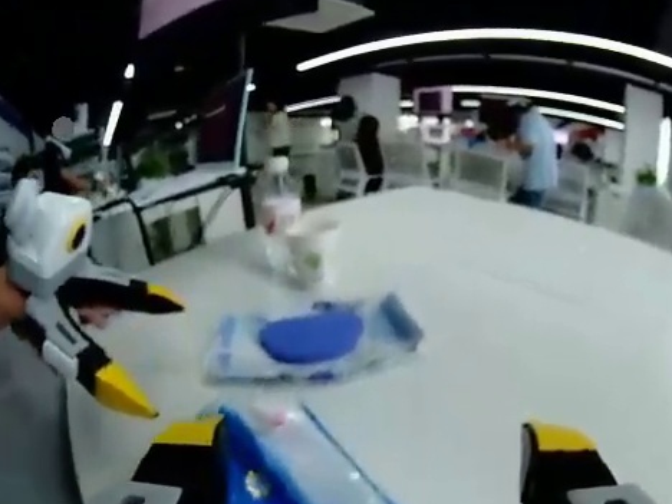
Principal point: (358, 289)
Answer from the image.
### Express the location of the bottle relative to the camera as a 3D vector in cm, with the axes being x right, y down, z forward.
(-12.9, -12.8, 41.8)

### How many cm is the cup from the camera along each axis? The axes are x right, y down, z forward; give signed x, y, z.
(-7.0, -6.6, 37.7)

